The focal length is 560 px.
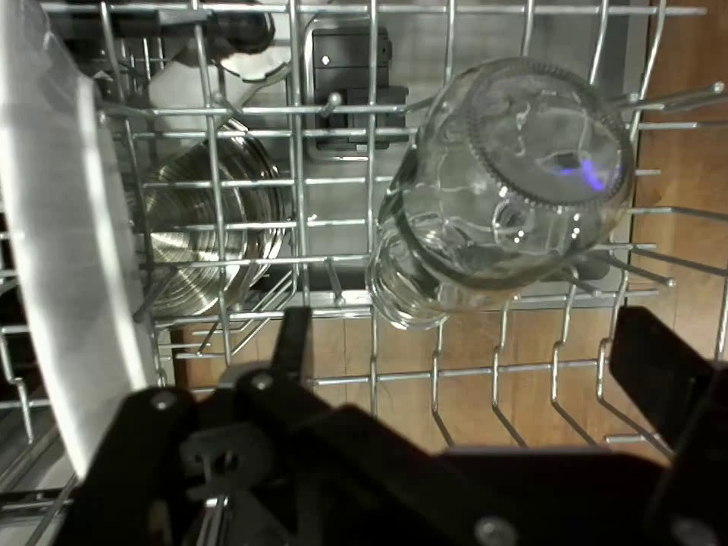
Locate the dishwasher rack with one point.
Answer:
(343, 376)

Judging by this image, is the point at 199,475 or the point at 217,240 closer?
the point at 199,475

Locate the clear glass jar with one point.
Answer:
(503, 182)

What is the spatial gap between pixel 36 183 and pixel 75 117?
0.04m

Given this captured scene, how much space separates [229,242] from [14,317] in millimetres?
132

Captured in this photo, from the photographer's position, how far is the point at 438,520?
0.07m

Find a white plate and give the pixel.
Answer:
(64, 228)

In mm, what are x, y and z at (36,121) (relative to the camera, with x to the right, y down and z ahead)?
(-83, -38, 141)

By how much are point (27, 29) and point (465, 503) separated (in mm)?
162

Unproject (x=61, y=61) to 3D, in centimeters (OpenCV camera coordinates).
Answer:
(-9.3, -6.5, 17.1)

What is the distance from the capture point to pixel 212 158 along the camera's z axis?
0.30 m

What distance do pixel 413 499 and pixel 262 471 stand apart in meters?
0.05

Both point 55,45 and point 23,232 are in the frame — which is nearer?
point 23,232

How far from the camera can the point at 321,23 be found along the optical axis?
31.7 centimetres

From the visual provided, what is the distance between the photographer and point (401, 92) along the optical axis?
0.33 meters

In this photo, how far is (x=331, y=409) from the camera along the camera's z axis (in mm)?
100

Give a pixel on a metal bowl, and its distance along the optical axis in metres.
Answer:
(207,221), 0.344 metres

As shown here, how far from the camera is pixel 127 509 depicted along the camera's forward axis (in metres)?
0.08

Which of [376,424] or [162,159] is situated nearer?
[376,424]

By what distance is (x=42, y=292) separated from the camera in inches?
5.01

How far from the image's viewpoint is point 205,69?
0.941ft
